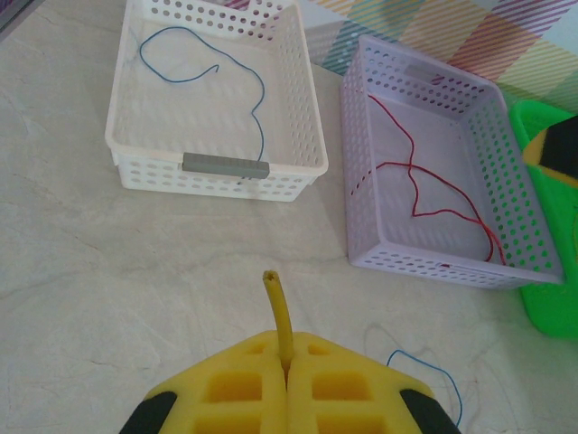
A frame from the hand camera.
How much larger is the depth of the spot at 574,199 than that of the spot at 355,250 (inches)? About 8.6 in.
Is the spot at 101,77 in front of the spot at 394,149, as seen from the camera? (yes/no) Yes.
From the camera, how far is the spot at 117,215 (inches)? About 13.9 in.
I want the one farther from the camera, the spot at 145,351 or the spot at 37,22. The spot at 37,22.
